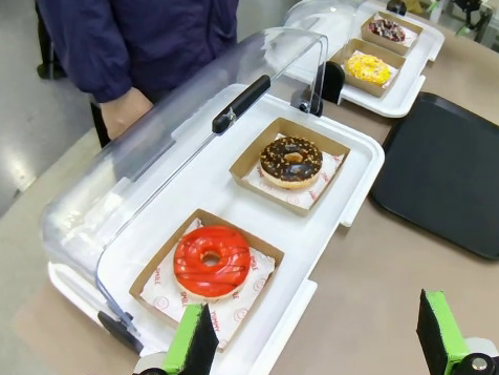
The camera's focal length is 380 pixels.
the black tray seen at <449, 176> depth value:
24.7 in
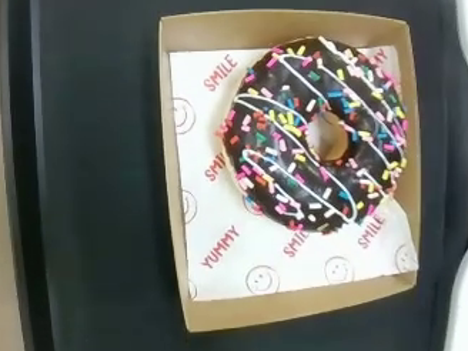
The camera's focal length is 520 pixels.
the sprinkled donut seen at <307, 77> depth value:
9.2 in
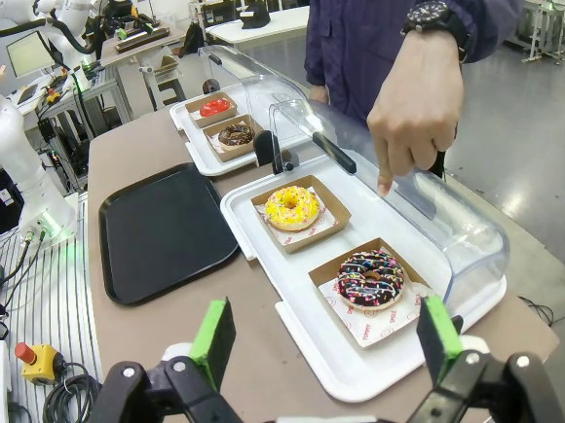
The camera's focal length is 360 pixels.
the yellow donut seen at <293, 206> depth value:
23.5 in
